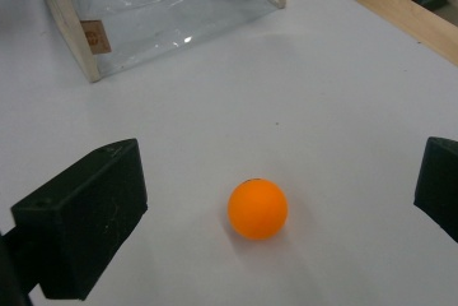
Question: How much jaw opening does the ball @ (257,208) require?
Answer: 3.9 cm

